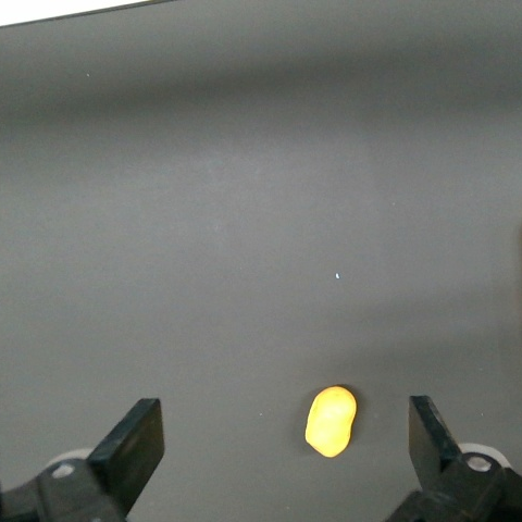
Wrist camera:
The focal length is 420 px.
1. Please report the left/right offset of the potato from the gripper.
right 3.5 cm
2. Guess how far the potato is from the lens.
54.4 cm
